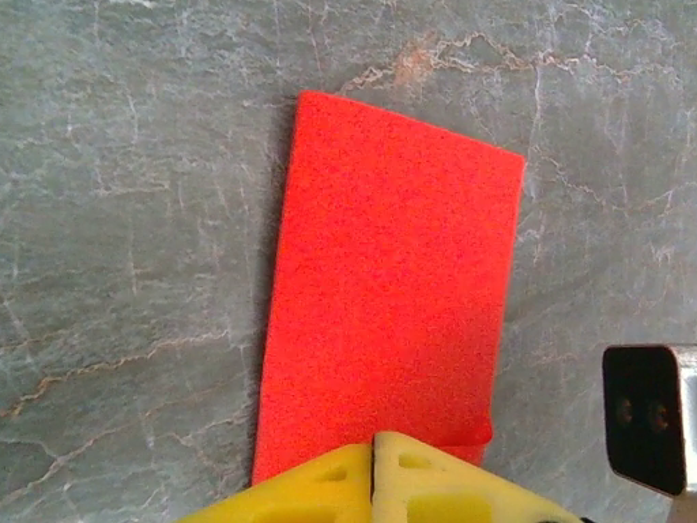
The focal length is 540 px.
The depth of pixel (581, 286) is 22.4 cm.
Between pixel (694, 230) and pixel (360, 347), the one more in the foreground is pixel (360, 347).
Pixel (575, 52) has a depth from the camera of 19.5 cm.
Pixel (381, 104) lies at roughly 14.0 cm from the camera.
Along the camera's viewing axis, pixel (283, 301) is 12.9 cm out.
